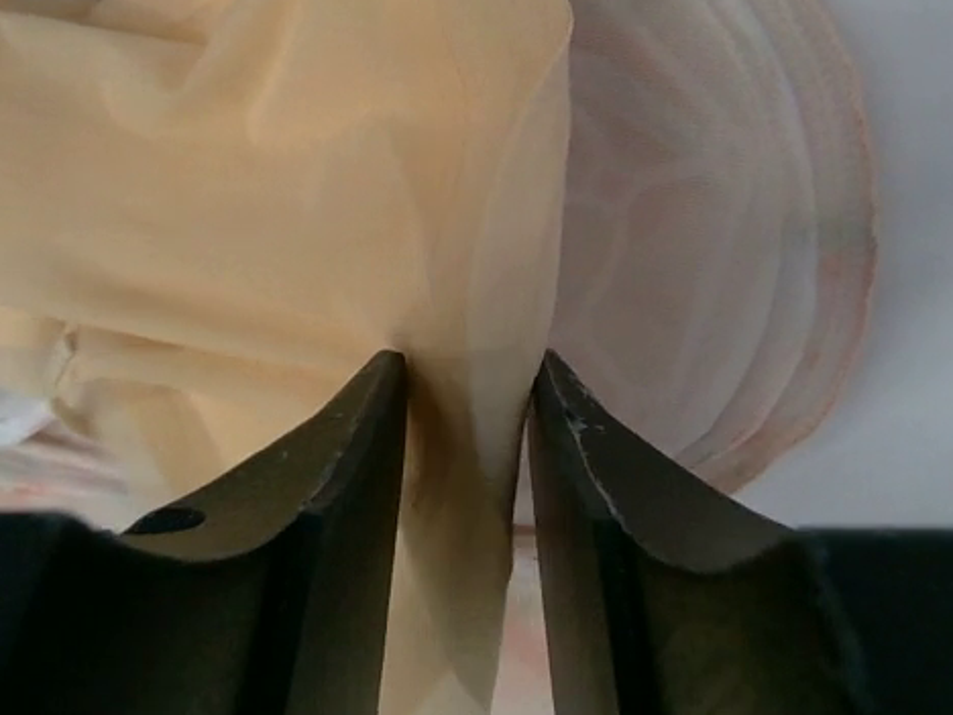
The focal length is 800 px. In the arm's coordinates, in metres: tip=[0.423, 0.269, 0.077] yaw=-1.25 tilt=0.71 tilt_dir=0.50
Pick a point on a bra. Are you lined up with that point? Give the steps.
Bra: at (241, 113)
Spot straight below the gripper: (464, 369)
Gap right in the image ≈ -0.051 m
Gap up in the image ≈ 0.047 m
Image right, in the arm's axes = (cos(yaw), sin(yaw)) = (cos(-1.25), sin(-1.25)) = (0.315, -0.949)
Image up, in the arm's axes = (-sin(yaw), cos(yaw)) = (0.949, 0.315)
Move = gap right × image right + gap up × image up = -0.051 × (0.315, -0.949) + 0.047 × (0.949, 0.315) = (0.029, 0.063) m
Goal = tip + move = (0.423, 0.269) + (0.029, 0.063) = (0.452, 0.332) m
Length of the move = √(0.029² + 0.063²) = 0.069 m
Lined up (within 0.02 m)? 0.069 ≥ 0.02, so no
